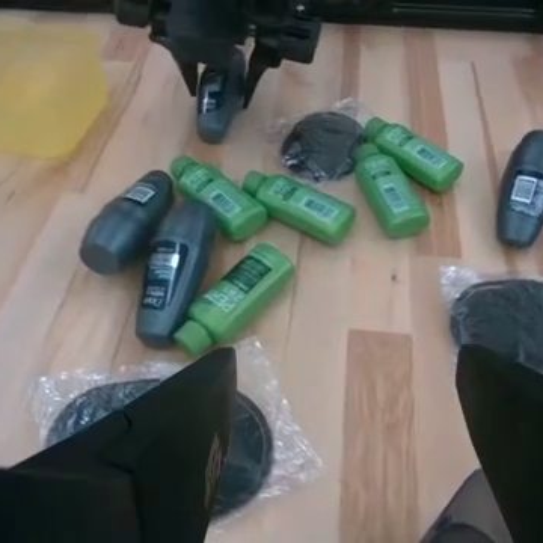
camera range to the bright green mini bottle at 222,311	34.0 cm
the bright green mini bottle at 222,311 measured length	9.9 cm
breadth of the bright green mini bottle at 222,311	3.6 cm
